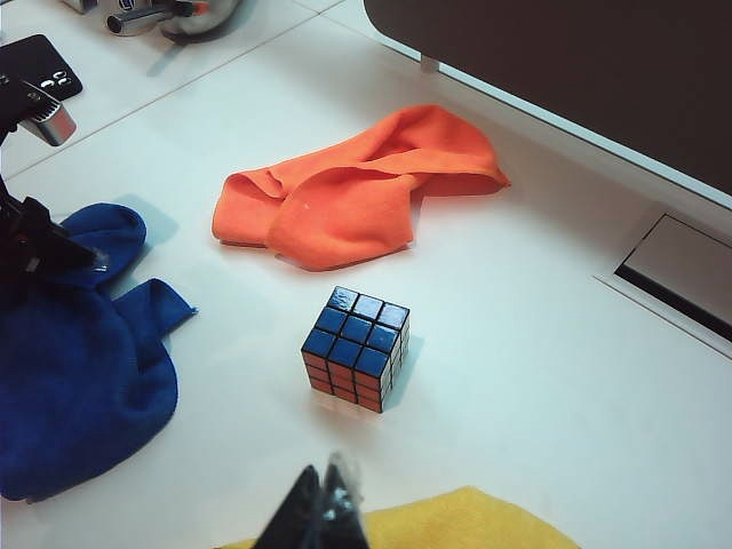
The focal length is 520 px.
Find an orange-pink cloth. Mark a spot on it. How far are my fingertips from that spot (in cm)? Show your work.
Where the fingertips would meet: at (323, 475), depth ≈ 9.6 cm
Orange-pink cloth: at (355, 189), depth ≈ 47.6 cm
Ahead = object depth - fingertip depth = 47.6 - 9.6 = 38.0 cm
Right of the fingertips ≈ -0.7 cm
Down from the fingertips ≈ -11.4 cm
Straight-line distance = sqrt(ahead^2 + right^2 + down^2) = sqrt(38.0^2 + (-0.7)^2 + (-11.4)^2) = 39.7 cm
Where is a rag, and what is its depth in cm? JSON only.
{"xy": [73, 367], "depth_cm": 38.5}
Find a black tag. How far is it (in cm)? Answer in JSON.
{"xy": [40, 64], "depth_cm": 65.3}
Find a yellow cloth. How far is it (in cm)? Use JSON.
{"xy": [459, 522], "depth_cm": 29.6}
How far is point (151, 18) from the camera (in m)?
0.653
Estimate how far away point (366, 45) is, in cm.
68.0
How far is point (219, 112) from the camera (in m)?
0.602
